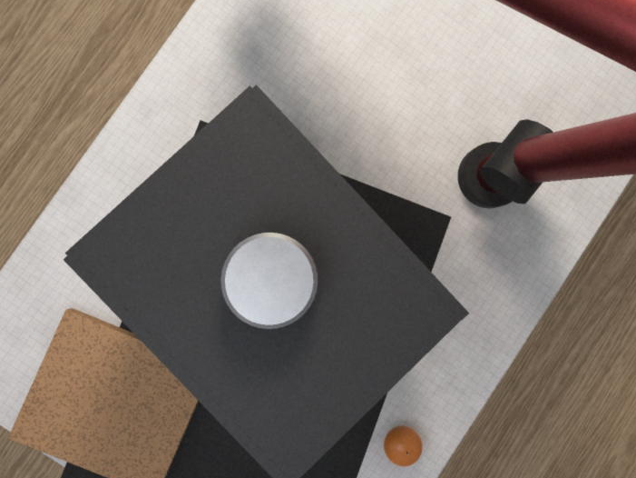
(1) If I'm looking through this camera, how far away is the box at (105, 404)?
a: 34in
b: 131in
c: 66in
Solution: a
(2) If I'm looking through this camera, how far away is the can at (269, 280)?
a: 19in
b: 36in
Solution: a
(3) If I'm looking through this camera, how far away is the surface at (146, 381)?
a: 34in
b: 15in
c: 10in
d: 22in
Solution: a
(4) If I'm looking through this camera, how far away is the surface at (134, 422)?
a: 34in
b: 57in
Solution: a
